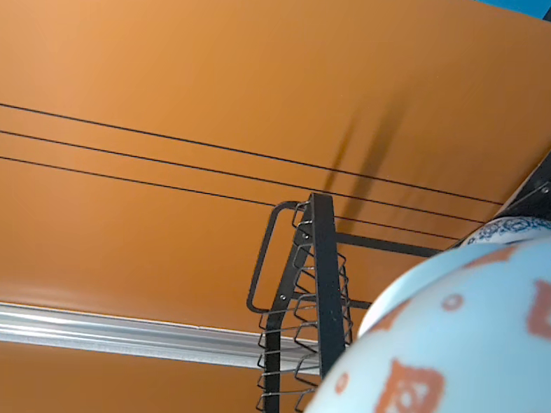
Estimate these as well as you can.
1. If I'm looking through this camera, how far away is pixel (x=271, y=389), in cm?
About 48cm
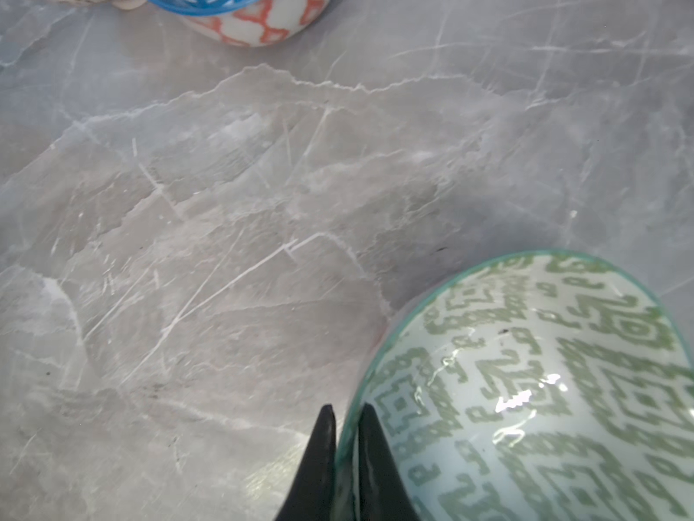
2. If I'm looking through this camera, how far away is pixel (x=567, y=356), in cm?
About 12cm
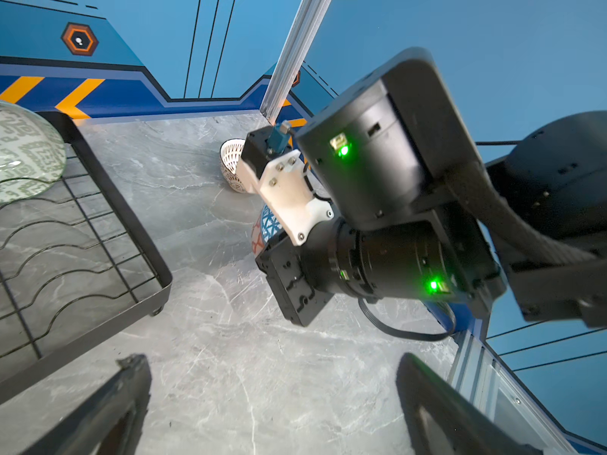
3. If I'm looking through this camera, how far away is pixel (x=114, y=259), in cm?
About 31cm
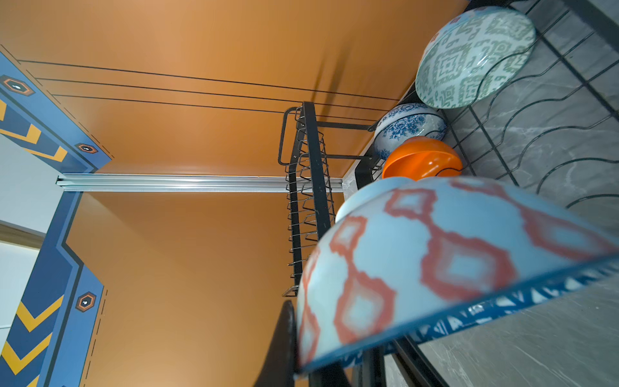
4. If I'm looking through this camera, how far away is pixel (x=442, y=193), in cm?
About 6cm
